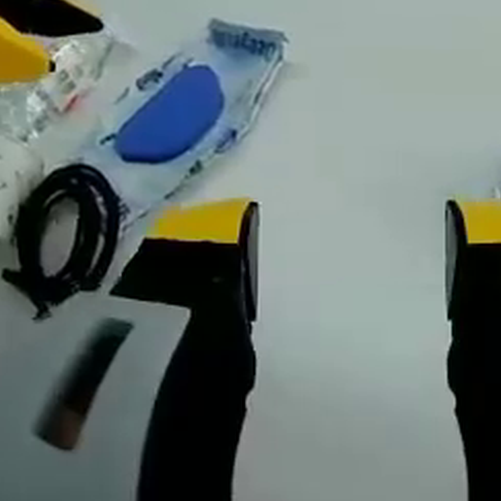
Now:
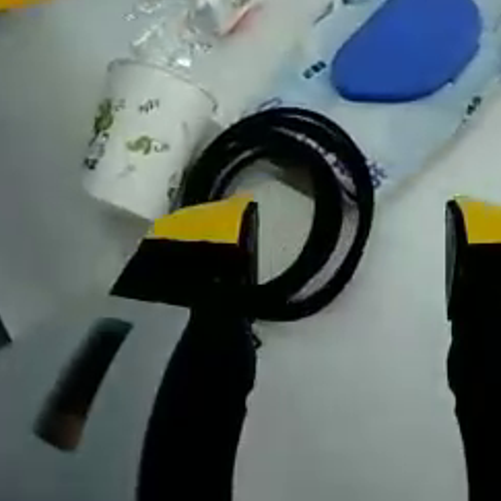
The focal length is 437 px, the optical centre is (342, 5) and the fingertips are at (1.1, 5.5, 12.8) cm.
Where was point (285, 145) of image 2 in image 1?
[77, 189]
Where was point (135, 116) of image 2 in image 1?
out of view
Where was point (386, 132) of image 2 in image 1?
[137, 184]
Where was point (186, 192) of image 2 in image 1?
[19, 219]
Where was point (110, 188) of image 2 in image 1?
out of view
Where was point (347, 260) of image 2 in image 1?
[96, 267]
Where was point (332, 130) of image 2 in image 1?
[103, 182]
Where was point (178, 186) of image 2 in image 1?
[16, 214]
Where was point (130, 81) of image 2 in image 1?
out of view
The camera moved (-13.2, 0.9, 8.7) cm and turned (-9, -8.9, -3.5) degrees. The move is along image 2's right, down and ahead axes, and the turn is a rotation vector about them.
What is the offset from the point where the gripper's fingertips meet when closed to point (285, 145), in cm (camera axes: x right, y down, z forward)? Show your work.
Match in image 1: (77, 189)
Lens distortion: too large to triangulate
Depth ≈ 21.5 cm
Right of the camera ≈ -2.9 cm
Down from the camera ≈ 7.2 cm
From the fingertips = (right, down, depth) - fingertips = (-2.9, 7.2, 21.5) - (1.1, 5.5, 12.8) = (-4.0, 1.7, 8.7) cm
Would the fingertips close on that exact spot? no
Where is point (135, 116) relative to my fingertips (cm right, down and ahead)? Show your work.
Match in image 1: out of view, so can't triangulate
Depth ≈ 20.2 cm
Right of the camera ≈ -10.7 cm
Down from the camera ≈ 5.7 cm
From the fingertips = (right, down, depth) - fingertips = (-10.7, 5.7, 20.2) - (1.1, 5.5, 12.8) = (-11.8, 0.2, 7.4) cm
Would the fingertips close on that exact spot? no
